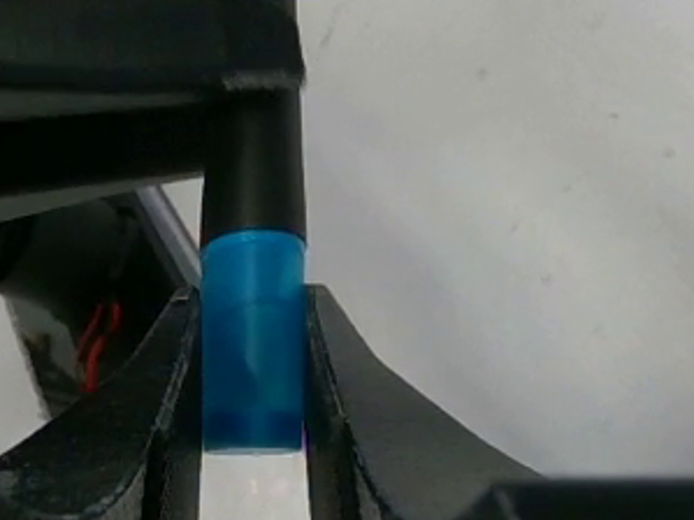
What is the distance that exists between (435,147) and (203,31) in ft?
0.774

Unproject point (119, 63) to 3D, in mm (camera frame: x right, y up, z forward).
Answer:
(-33, 28, 129)

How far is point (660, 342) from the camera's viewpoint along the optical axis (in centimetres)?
28.3

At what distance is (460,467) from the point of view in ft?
0.274

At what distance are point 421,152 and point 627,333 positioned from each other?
0.115 metres

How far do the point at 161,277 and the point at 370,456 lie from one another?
0.363 metres

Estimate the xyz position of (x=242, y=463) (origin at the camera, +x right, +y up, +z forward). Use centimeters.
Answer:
(-4.2, -8.0, 36.9)

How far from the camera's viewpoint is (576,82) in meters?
0.329

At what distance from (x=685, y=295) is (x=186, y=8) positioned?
199mm

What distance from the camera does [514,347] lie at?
31.4cm

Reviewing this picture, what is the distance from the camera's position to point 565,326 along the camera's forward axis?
304 millimetres

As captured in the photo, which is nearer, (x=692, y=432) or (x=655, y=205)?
(x=692, y=432)

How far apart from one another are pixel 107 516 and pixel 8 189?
0.383ft

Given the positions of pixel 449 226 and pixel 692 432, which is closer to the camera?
pixel 692 432

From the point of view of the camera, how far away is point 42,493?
0.241 feet

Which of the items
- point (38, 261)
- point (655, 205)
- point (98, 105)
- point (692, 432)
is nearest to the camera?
point (98, 105)

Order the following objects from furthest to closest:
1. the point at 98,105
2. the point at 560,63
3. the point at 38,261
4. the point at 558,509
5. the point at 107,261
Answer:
the point at 107,261
the point at 38,261
the point at 560,63
the point at 98,105
the point at 558,509

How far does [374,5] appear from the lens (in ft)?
1.343

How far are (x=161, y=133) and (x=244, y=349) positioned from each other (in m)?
0.058

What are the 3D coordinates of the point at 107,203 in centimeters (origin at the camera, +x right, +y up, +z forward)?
(-12.0, 2.9, 45.0)

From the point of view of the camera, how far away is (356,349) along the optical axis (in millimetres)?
120

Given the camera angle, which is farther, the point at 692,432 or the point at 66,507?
the point at 692,432

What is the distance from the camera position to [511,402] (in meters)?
0.308
